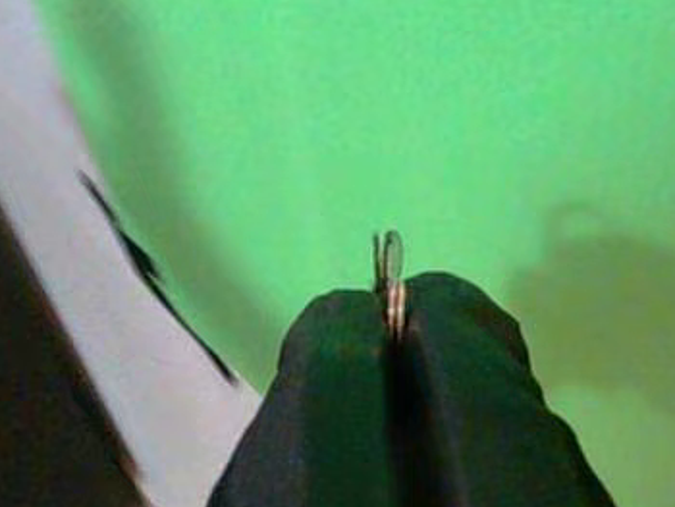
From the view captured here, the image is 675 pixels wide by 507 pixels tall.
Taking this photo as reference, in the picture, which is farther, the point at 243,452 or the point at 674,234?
the point at 674,234

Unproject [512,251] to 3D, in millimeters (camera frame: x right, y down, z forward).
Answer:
(29, 0, 133)

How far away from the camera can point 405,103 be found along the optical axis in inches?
5.41

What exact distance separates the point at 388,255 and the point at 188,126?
4.84 inches

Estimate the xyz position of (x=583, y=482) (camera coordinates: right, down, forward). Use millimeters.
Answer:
(20, 19, 65)

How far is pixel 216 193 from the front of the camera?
0.233 metres

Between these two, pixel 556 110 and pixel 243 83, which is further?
pixel 243 83

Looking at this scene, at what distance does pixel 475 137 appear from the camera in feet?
0.416

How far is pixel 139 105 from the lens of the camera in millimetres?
245

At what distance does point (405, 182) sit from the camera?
0.149 meters

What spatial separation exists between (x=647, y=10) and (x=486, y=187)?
1.70 inches

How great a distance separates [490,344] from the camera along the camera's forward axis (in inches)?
3.19

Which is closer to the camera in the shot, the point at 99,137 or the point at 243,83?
the point at 243,83

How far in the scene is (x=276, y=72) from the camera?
16.9 cm

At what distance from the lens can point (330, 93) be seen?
15.6cm

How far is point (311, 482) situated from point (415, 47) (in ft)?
0.281
